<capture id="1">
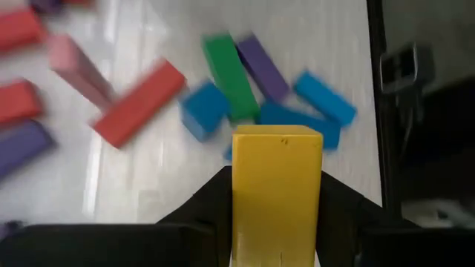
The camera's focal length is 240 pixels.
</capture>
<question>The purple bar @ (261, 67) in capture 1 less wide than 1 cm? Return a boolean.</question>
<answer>false</answer>
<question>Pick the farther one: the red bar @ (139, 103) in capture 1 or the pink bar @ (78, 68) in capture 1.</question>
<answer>the red bar</answer>
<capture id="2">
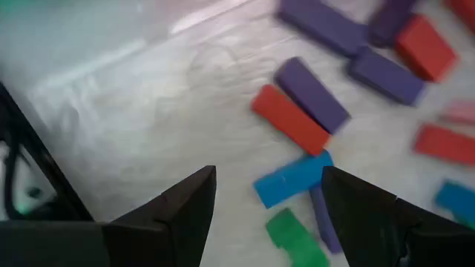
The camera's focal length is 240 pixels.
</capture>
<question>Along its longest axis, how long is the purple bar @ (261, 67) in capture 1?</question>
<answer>approx. 7.8 cm</answer>
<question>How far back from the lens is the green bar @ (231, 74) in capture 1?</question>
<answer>approx. 24.0 cm</answer>
